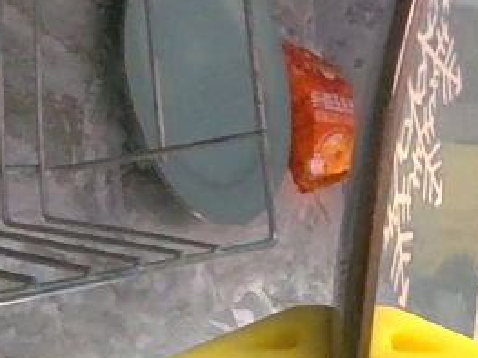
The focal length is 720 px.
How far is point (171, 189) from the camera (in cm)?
45.2
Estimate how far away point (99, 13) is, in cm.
45.0
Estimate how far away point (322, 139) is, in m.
0.637
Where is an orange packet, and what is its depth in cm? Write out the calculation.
Location: (318, 91)
Opposite edges: (318, 57), (324, 186)
Size in pixels = √((324 − 318)² + (186 − 57)²) = 129 px
Actual size ≈ 12.3 cm
Distance from the camera = focal length × actual size ÷ size in pixels = 720 × 12.3 ÷ 129 = 68.7 cm
